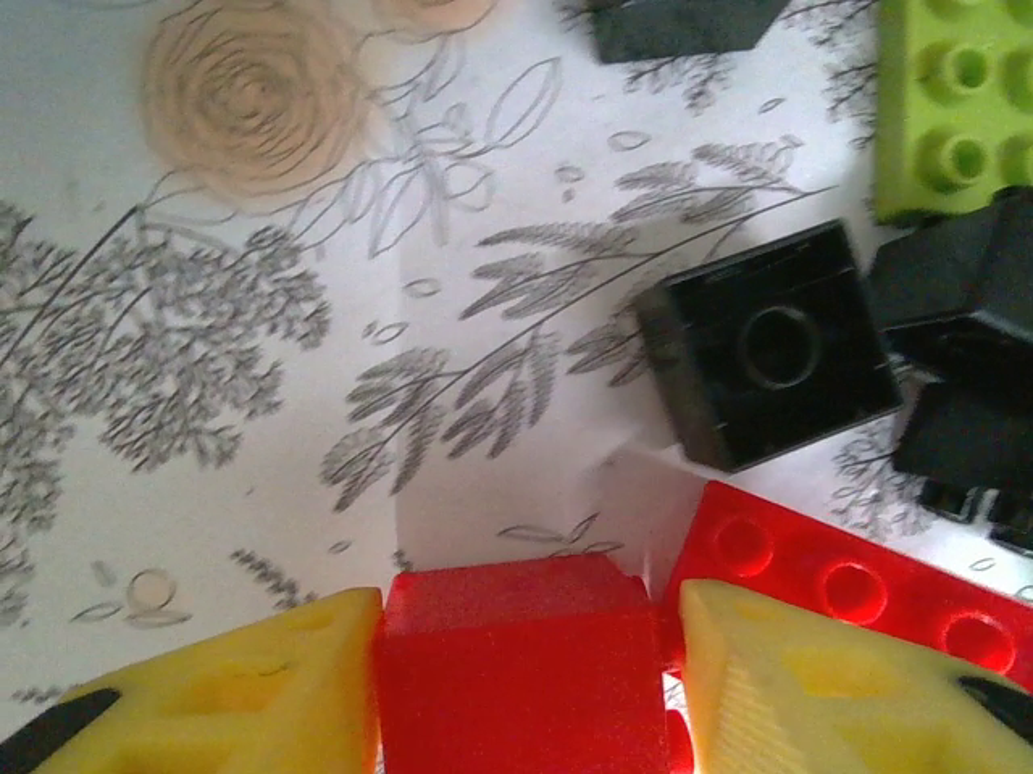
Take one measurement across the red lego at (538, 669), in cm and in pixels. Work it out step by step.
Actual size ≈ 3.7 cm
Edge pixels: (377, 679), (660, 662)
Size in the image = sqrt((660 - 377)^2 + (679 - 662)^2) = 284 px
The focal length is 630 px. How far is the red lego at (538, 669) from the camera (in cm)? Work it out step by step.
Depth = focal length * actual size / size in the image = 630 * 3.7 / 284 = 8.2 cm
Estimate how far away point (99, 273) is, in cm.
11.0
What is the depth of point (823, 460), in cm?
12.1
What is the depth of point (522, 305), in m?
0.12
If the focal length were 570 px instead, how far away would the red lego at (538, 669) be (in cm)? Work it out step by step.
Depth = focal length * actual size / size in the image = 570 * 3.7 / 284 = 7.4 cm
